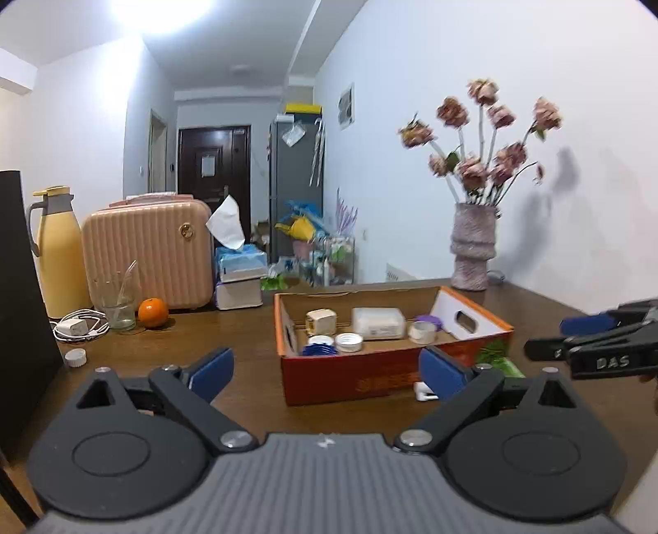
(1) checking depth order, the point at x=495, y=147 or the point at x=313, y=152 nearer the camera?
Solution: The point at x=495, y=147.
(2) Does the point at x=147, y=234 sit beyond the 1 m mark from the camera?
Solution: No.
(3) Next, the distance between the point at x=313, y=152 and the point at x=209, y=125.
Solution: 2.26 m.
